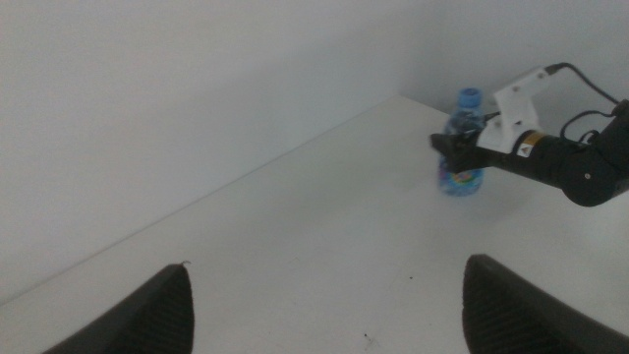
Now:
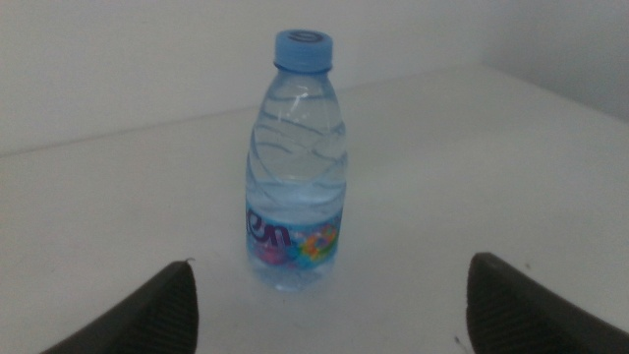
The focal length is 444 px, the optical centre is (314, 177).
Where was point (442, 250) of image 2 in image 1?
[365, 271]
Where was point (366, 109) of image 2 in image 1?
[313, 159]
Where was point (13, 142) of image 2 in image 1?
[84, 255]
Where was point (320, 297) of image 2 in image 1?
[293, 322]
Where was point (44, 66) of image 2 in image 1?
[94, 207]
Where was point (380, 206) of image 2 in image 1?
[326, 246]
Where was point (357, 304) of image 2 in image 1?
[314, 321]
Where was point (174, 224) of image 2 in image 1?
[201, 292]
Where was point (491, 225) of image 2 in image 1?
[396, 245]
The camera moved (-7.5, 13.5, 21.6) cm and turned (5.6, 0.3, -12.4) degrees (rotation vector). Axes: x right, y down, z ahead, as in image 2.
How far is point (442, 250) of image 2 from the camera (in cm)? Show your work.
In image 1: (365, 271)
Lens distortion: small
Without the rotation = (365, 271) rotated by (-5.6, -0.3, 12.4) degrees = (337, 326)
Disparity in x = 337 − 442 = -105 px
Pixels from centre = 337 − 314 = 23 px
Depth = (focal length × move right − pixels from centre × move ahead) / disparity = (444 × (-7.5) − 23 × 21.6) / (-105) = (-3330 − 496.8) / (-105) = -3826.8 / (-105) = 36.4 cm
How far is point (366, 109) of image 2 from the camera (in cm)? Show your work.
In image 1: (313, 159)
Lens distortion: small
Without the rotation = (313, 159) rotated by (-5.6, -0.3, 12.4) degrees = (310, 202)
Disparity in y = 202 − 109 = 93 px
Pixels from centre = 202 − 177 = 25 px
Depth = (focal length × move down − pixels from centre × move ahead) / disparity = (444 × 13.5 − 25 × 21.6) / 93 = (5994 − 540) / 93 = 5454 / 93 = 58.6 cm
